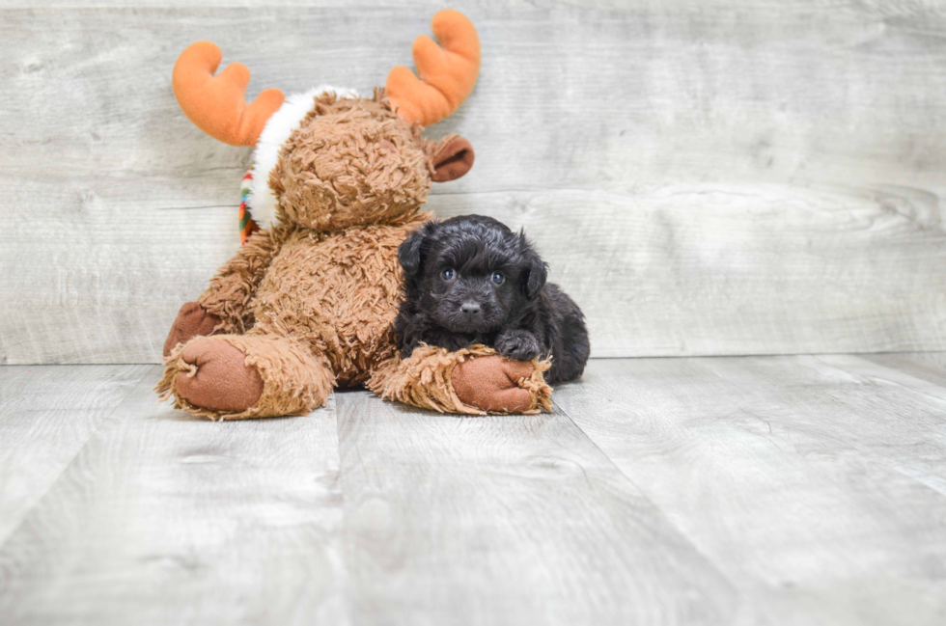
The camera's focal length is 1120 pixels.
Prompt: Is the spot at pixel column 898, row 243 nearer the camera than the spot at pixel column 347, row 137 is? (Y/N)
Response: N

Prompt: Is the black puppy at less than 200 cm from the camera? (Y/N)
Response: Y

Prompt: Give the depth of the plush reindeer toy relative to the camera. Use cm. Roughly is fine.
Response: 100 cm

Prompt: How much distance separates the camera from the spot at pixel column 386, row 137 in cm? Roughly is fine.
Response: 99 cm

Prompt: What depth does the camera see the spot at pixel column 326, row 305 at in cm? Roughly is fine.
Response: 98 cm

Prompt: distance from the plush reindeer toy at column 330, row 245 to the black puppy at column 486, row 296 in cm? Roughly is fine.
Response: 17 cm

